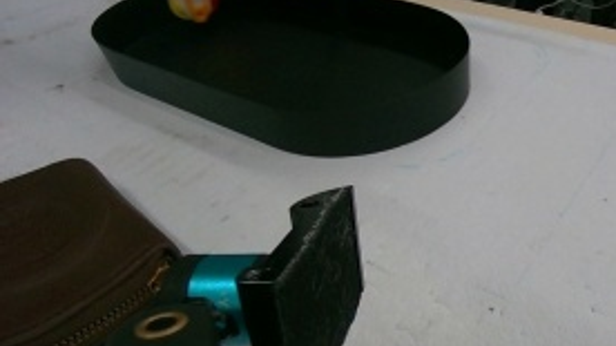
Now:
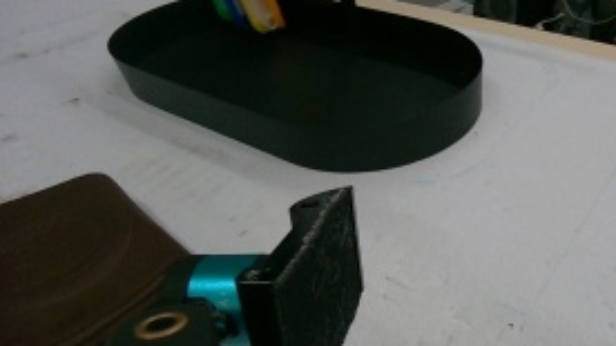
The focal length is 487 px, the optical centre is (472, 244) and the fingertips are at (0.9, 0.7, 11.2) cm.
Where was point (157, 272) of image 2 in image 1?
[135, 256]
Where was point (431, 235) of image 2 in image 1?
[414, 219]
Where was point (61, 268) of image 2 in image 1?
[38, 253]
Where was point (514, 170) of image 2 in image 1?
[500, 154]
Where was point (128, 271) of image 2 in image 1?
[105, 255]
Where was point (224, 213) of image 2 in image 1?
[206, 198]
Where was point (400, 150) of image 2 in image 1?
[385, 134]
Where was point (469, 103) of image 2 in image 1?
[457, 86]
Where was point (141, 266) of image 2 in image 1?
[119, 250]
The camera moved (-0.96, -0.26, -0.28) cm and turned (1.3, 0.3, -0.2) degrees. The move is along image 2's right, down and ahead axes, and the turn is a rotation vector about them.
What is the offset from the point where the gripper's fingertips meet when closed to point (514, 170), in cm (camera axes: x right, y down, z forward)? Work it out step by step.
Match in image 1: (500, 154)
Lens distortion: small
Corrected for the turn = (500, 154) rotated by (-1.3, -0.3, 0.2) degrees = (498, 165)
Disparity in x = 498 - 514 = -16 px
Pixels from centre = 498 - 472 = 26 px
Depth = (focal length * move right - pixels from centre * move ahead) / disparity = (487 * (-0.96) - 26 * (-0.28)) / (-16) = (-467.52 - (-7.28)) / (-16) = -460.24 / (-16) = 28.8 cm
Right of the camera = (x - centre x) * depth / focal length = (514 - 472) * 28.8 / 487 = 2.5 cm
Down from the camera = (y - centre y) * depth / focal length = (170 - 244) * 28.8 / 487 = -4.4 cm
From the fingertips = (right, down, depth) - fingertips = (2.5, -4.4, 28.8) - (0.9, 0.7, 11.2) = (1.6, -5.1, 17.6) cm
Between the fingers? no
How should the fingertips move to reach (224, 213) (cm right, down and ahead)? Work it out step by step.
Match in image 1: (206, 198)
Lens distortion: small
Corrected for the turn = (206, 198) rotated by (-1.3, -0.3, 0.2) degrees = (203, 208)
Disparity in x = 203 - 224 = -21 px
Pixels from centre = 203 - 472 = -269 px
Depth = (focal length * move right - pixels from centre * move ahead) / disparity = (487 * (-0.96) - (-269) * (-0.28)) / (-21) = (-467.52 - 75.32) / (-21) = -542.84 / (-21) = 25.8 cm
Right of the camera = (x - centre x) * depth / focal length = (224 - 472) * 25.8 / 487 = -13.1 cm
Down from the camera = (y - centre y) * depth / focal length = (213 - 244) * 25.8 / 487 = -1.6 cm
From the fingertips = (right, down, depth) - fingertips = (-13.1, -1.6, 25.8) - (0.9, 0.7, 11.2) = (-14.0, -2.3, 14.6) cm
Between the fingers? no
